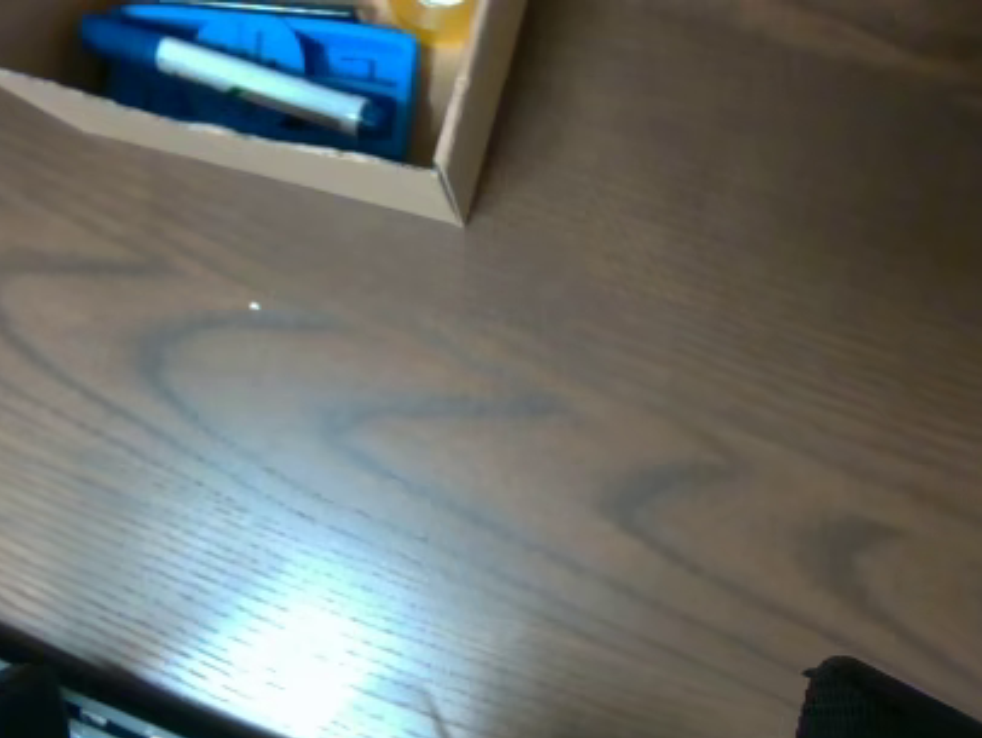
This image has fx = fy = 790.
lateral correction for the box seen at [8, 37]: Left.
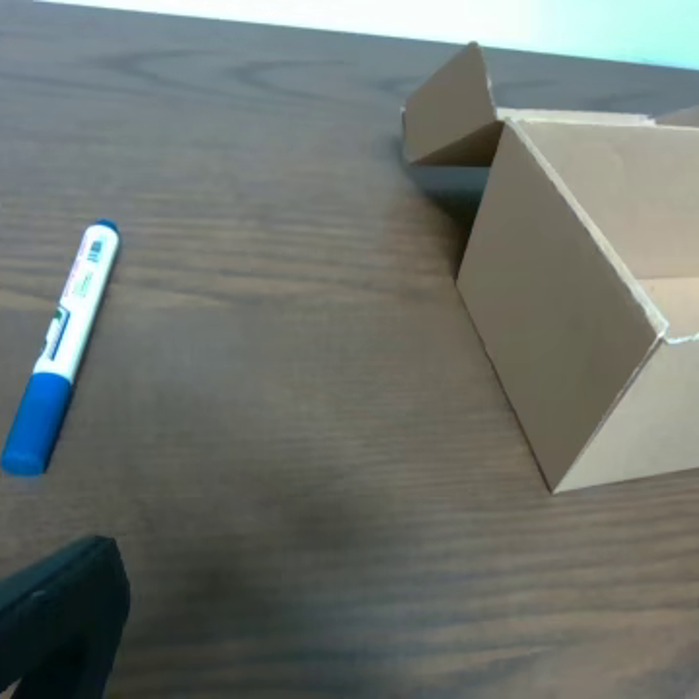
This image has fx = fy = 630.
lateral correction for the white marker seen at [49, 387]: Left.
